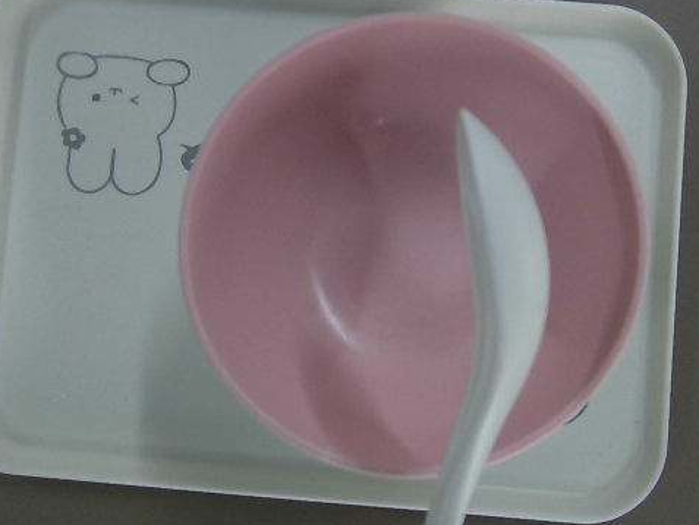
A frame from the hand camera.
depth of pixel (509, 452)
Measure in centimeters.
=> That's 21.0 cm.
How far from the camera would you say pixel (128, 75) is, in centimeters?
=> It's about 30.0 cm away.
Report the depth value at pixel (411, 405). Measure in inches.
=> 10.0 in or so.
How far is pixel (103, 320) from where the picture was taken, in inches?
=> The camera is 11.6 in from pixel (103, 320).
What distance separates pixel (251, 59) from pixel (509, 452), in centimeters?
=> It's about 19.7 cm.
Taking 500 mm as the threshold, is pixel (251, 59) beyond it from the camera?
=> No.
